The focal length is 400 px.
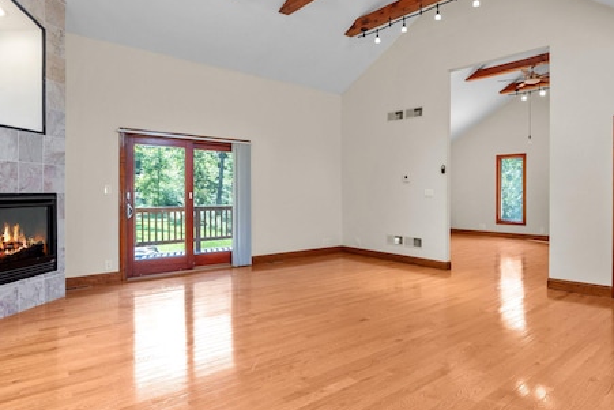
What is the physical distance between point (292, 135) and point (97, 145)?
3198mm

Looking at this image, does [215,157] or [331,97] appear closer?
[215,157]

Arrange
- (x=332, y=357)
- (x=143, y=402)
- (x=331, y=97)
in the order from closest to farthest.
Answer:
(x=143, y=402)
(x=332, y=357)
(x=331, y=97)

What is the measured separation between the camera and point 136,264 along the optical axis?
6.11 m

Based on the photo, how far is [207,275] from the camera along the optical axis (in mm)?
6266

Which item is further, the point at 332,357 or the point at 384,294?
the point at 384,294

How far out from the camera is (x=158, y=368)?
301 cm

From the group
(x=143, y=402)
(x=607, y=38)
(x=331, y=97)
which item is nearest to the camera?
(x=143, y=402)

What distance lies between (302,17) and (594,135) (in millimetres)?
4421

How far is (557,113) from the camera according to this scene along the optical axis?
4.79 meters

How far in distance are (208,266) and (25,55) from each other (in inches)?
147

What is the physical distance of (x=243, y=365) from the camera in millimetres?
2993

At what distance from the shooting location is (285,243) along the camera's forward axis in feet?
24.6

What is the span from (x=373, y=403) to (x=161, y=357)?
1.73 metres

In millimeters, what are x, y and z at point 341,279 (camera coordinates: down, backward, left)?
(1088, -5776, -522)

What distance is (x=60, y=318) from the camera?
428 cm

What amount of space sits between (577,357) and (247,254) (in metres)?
5.15

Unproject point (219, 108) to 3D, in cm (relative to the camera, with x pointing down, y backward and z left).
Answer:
(-160, -669, 140)

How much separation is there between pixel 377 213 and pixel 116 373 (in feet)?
17.6

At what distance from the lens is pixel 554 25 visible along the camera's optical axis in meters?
4.78

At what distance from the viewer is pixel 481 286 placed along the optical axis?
16.9ft

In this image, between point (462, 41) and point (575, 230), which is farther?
point (462, 41)

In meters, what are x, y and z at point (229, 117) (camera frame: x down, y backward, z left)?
(-1.47, -6.79, 1.27)
